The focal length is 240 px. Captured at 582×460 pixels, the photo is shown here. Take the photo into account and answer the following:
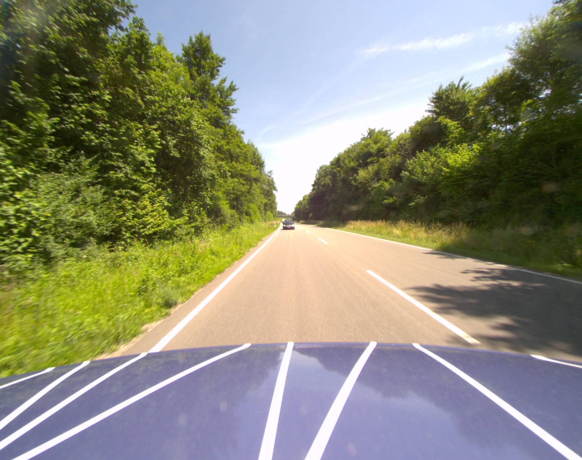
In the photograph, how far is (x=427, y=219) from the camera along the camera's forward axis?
20.4m

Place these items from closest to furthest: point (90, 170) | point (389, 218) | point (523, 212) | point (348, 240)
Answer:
1. point (90, 170)
2. point (523, 212)
3. point (348, 240)
4. point (389, 218)

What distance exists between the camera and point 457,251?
10726 mm

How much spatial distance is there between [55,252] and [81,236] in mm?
1286

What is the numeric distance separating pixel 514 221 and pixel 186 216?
57.3ft

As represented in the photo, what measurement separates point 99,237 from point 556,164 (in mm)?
20529

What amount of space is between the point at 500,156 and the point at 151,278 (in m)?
17.1

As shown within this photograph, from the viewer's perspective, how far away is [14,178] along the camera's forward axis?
5574 millimetres

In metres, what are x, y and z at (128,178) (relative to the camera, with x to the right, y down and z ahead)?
(-5.87, -1.85, 8.73)

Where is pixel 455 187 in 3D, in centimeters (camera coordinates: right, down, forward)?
(1144, -292, 1683)

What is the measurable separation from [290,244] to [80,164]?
10.8 meters

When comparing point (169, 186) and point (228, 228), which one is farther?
point (228, 228)

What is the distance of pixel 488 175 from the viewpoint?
13.9 meters

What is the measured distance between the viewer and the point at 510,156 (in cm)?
1250

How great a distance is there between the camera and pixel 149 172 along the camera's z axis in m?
11.0

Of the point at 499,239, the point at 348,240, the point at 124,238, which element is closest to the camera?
the point at 124,238

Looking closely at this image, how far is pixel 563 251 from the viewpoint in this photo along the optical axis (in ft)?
23.3

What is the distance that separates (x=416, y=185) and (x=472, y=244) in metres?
13.9

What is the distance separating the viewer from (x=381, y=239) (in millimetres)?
16579

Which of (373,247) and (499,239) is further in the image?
(373,247)

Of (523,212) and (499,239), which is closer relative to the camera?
(499,239)

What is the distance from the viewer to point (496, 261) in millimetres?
8068

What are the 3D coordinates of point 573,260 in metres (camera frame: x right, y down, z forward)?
(7.92, 0.85, 6.89)
